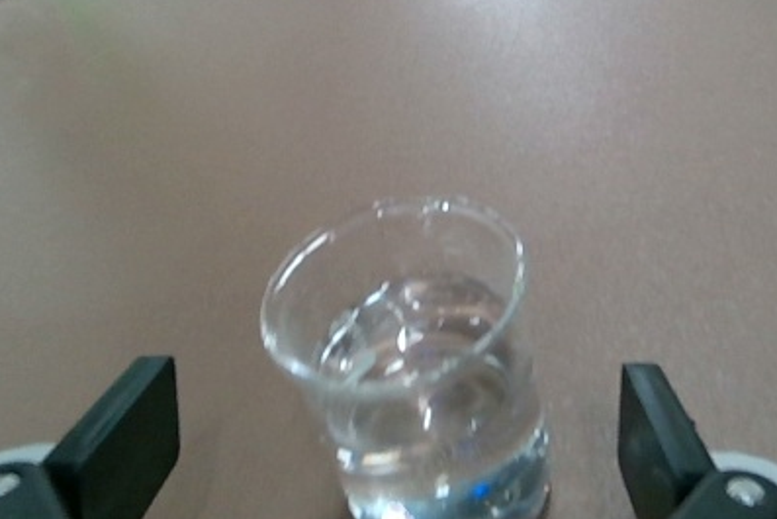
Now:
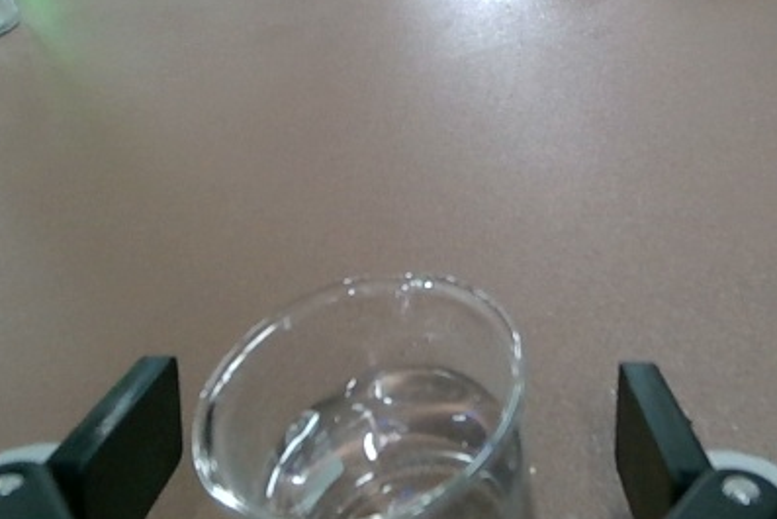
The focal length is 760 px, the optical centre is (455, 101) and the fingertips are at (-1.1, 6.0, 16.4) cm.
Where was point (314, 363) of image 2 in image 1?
[354, 271]
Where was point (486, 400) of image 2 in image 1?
[495, 301]
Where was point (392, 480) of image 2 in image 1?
[417, 371]
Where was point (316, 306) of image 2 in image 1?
[352, 225]
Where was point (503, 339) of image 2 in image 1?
[510, 250]
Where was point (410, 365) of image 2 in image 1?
[433, 274]
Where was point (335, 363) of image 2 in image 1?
[371, 271]
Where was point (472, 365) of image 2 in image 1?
[484, 273]
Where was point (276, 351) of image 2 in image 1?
[325, 258]
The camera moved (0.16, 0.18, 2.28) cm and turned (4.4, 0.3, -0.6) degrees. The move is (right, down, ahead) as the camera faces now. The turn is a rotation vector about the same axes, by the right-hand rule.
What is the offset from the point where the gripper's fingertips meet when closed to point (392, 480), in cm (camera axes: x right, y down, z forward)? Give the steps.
Same point in image 1: (417, 371)
Lens distortion: small
With the camera's turn undone = (417, 371) rotated by (-4.4, -0.3, 0.6) degrees = (409, 438)
Disparity in y = 438 − 480 = -42 px
Pixels from centre = 438 − 101 = 337 px
Depth = (focal length × move down − pixels from centre × move ahead) ÷ disparity = (760 × 0.18 − 337 × 2.28) ÷ (-42) = (136.8 − 768.36) ÷ (-42) = -631.56 ÷ (-42) = 15.0 cm
Right of the camera = (x − centre x) × depth ÷ focal length = (392 − 455) × 15.0 ÷ 760 = -1.2 cm
Down from the camera = (y − centre y) × depth ÷ focal length = (480 − 101) × 15.0 ÷ 760 = 7.5 cm
Offset = (right, down, depth) − fingertips = (-1.2, 7.5, 15.0) − (-1.1, 6.0, 16.4) = (-0.1, 1.5, -1.4) cm
Is that point where the fingertips would close? maybe
